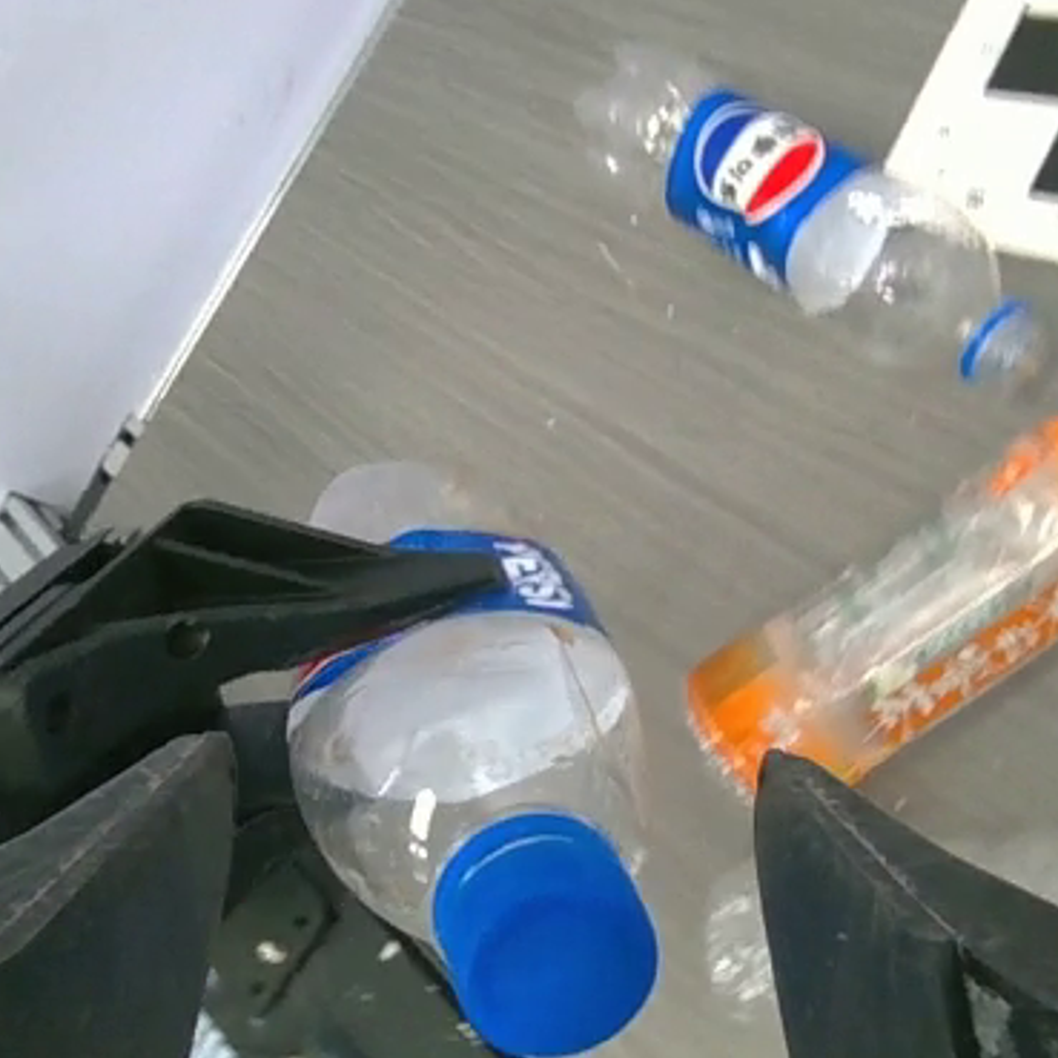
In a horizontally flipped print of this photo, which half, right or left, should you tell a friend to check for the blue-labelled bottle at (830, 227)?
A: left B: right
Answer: A
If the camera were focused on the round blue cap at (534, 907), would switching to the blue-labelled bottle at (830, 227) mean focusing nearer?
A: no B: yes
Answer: A
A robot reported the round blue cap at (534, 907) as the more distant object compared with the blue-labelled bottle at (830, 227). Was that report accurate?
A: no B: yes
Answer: A
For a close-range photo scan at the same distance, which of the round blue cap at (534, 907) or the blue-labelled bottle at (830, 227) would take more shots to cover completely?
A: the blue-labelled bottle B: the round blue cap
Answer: A
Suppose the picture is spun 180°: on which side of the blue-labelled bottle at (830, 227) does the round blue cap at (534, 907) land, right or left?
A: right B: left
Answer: A
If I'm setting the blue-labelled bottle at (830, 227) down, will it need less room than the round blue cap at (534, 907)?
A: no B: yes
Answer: A
